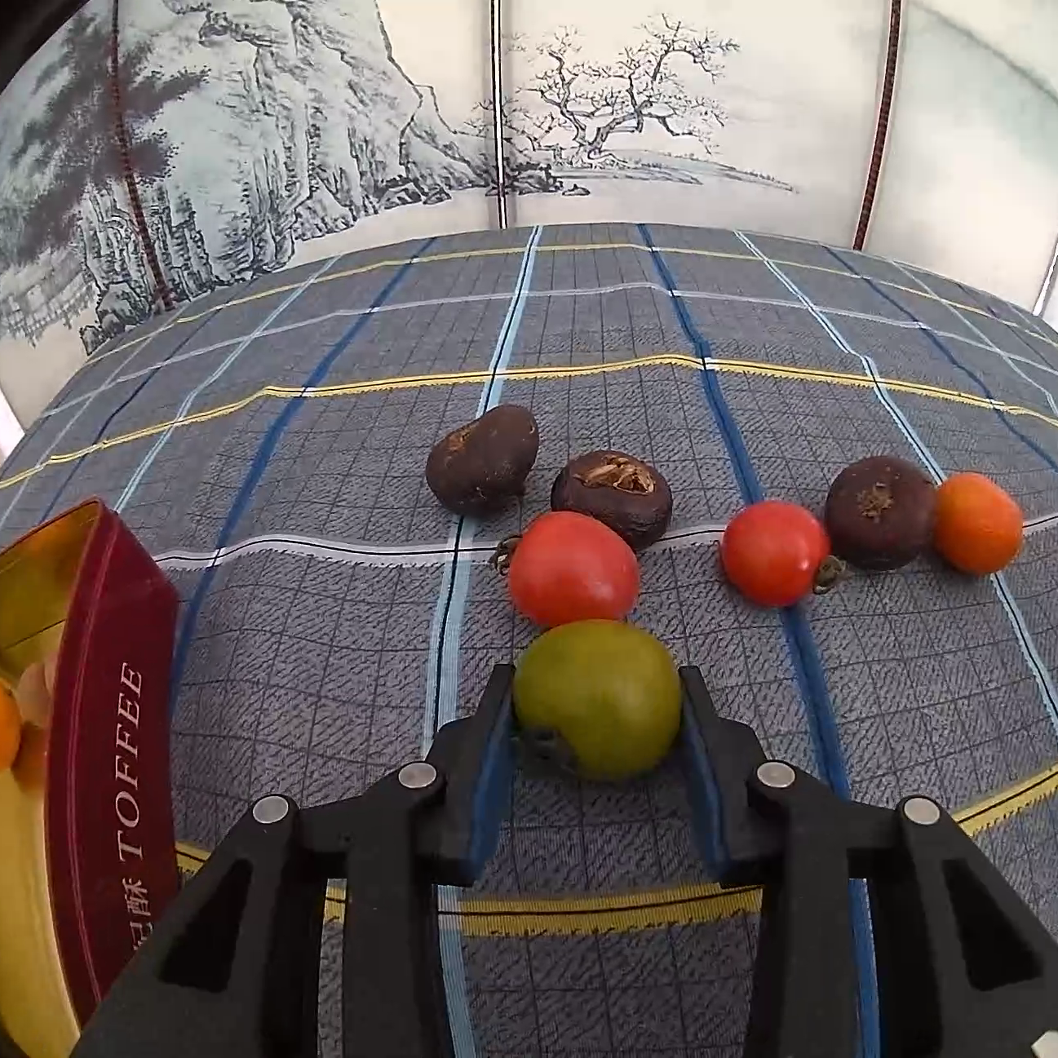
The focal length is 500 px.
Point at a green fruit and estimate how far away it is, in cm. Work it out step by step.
Location: (599, 683)
Endpoints: (513, 700), (680, 700)
Span in the image = 680 - 513 = 167 px
Actual span ≈ 3.5 cm
Distance = focal length · actual span / span in the image = 500 · 3.5 / 167 = 10.5 cm
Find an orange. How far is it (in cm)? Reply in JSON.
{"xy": [979, 522], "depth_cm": 13.7}
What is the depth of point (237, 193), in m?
0.378
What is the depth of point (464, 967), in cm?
8.2
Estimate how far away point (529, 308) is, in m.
0.281
